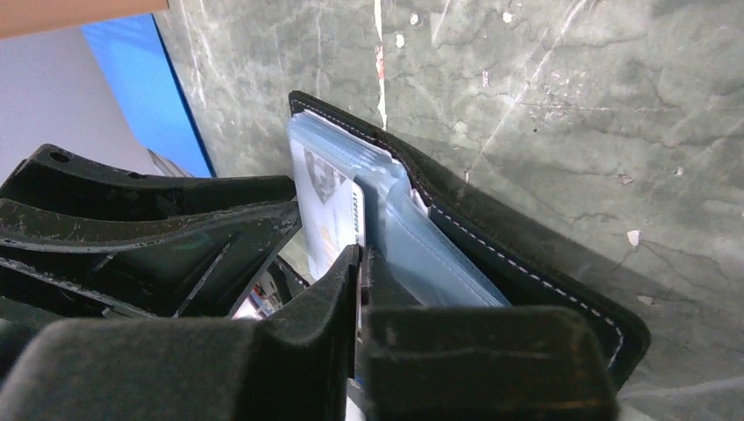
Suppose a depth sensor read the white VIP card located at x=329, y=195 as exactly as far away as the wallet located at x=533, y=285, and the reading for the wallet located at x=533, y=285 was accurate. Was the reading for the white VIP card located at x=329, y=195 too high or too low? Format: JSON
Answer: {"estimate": "too low"}
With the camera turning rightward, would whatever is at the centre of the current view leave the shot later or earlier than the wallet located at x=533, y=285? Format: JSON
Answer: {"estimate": "earlier"}
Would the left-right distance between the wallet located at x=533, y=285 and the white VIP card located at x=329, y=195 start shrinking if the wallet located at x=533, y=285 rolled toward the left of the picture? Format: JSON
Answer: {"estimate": "yes"}
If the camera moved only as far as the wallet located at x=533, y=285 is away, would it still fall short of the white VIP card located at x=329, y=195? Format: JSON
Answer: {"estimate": "yes"}
